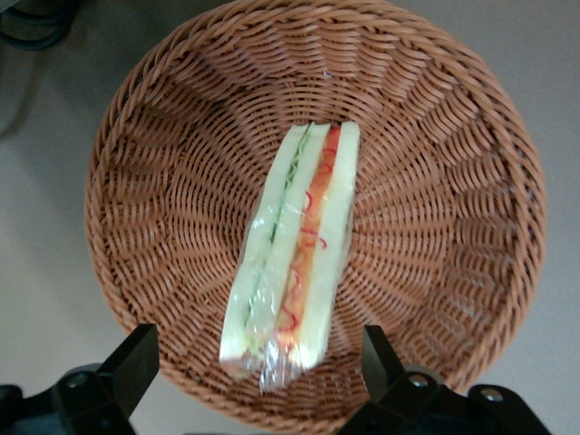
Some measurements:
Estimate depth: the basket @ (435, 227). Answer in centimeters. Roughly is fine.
about 25 centimeters
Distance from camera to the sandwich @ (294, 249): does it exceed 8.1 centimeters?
yep
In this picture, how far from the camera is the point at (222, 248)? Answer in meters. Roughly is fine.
about 0.28 meters
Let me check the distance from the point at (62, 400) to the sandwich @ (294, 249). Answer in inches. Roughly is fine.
about 4 inches
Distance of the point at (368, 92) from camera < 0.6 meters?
yep
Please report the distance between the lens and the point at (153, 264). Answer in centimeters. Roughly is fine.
about 28 centimeters
